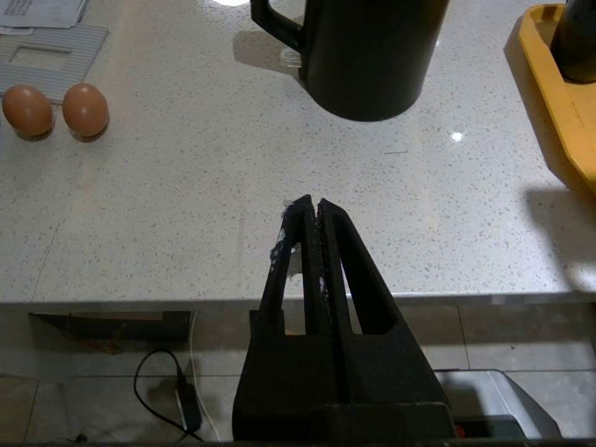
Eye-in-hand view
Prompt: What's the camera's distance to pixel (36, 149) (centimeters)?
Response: Around 40.9 cm.

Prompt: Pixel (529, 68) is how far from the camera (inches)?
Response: About 18.9 in from the camera.

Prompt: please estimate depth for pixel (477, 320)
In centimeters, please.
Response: Its depth is about 118.4 cm.

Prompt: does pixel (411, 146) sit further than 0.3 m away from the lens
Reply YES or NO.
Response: YES.

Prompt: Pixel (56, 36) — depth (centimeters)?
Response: Roughly 47.7 cm from the viewpoint.

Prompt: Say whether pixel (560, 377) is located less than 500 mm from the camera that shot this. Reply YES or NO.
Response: NO.

